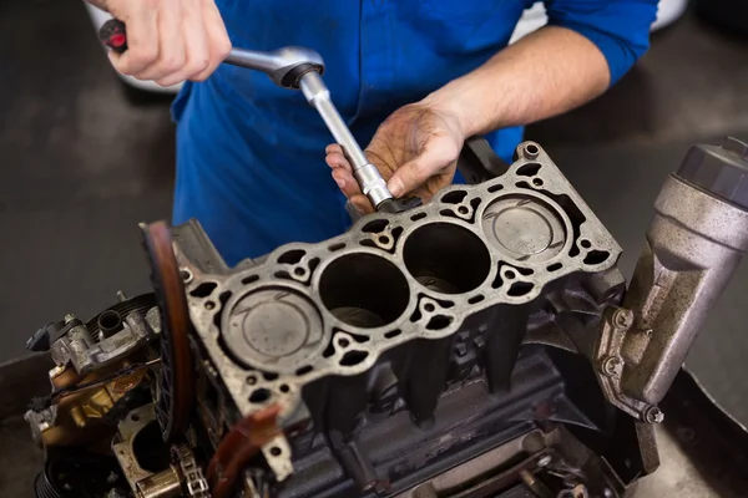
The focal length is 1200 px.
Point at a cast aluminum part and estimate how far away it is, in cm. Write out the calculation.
Position in the image: (394, 295)
Edge pixels: (200, 359), (600, 224)
Span in pixels = √((600 - 200)² + (359 - 224)²) = 422 px
Actual span ≈ 37.5 cm
Depth = focal length × actual span / span in pixels = 1200 × 37.5 / 422 = 106.6 cm
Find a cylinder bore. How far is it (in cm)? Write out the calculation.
Position in the image: (364, 290)
Edge pixels: (319, 279), (408, 300)
Span in pixels = √((408 - 319)² + (300 - 279)²) = 91 px
Actual span ≈ 8.3 cm
Depth = focal length × actual span / span in pixels = 1200 × 8.3 / 91 = 109.5 cm
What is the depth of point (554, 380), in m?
1.211
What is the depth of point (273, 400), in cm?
98.0
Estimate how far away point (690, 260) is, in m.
1.116
